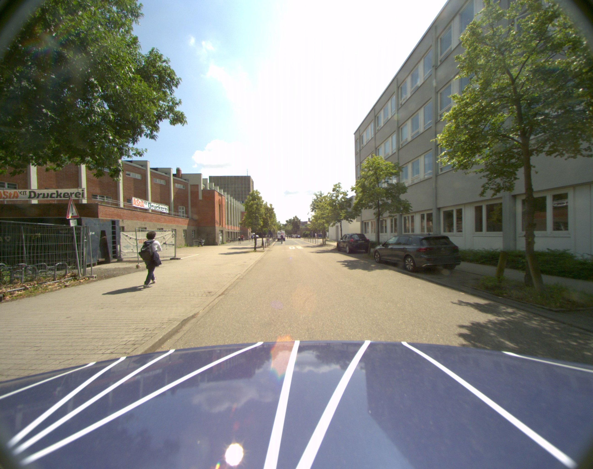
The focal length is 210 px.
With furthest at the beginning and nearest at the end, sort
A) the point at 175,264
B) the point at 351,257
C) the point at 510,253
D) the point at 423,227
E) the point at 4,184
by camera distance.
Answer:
the point at 4,184
the point at 423,227
the point at 351,257
the point at 175,264
the point at 510,253

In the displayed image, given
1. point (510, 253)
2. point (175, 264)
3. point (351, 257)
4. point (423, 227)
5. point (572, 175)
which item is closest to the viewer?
point (572, 175)

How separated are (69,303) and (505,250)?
1634 centimetres

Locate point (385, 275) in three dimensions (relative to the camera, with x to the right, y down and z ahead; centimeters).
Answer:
(349, 152, 823)

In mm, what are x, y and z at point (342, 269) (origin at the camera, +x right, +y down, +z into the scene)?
(2031, 1502, 9522)

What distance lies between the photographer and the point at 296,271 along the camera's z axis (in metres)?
9.37

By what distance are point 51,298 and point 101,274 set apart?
4.62 metres

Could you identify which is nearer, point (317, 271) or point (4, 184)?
point (317, 271)

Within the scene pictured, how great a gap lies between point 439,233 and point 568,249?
646 centimetres

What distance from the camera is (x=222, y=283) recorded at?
24.6 feet

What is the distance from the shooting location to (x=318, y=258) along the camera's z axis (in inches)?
555

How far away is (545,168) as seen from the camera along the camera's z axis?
27.6 feet

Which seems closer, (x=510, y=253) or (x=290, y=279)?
(x=290, y=279)

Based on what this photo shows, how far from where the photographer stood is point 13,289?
6032 mm

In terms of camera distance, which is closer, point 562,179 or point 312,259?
point 562,179

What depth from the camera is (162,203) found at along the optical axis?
2910 centimetres

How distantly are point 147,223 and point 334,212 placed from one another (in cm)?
1875

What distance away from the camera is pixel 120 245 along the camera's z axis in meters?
13.6

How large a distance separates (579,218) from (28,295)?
59.2 feet

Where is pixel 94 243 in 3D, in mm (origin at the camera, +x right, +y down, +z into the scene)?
(-11138, 358, 11410)

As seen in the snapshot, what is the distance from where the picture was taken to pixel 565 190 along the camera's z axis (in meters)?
7.96

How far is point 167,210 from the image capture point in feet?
83.4

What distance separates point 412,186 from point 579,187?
32.1 ft
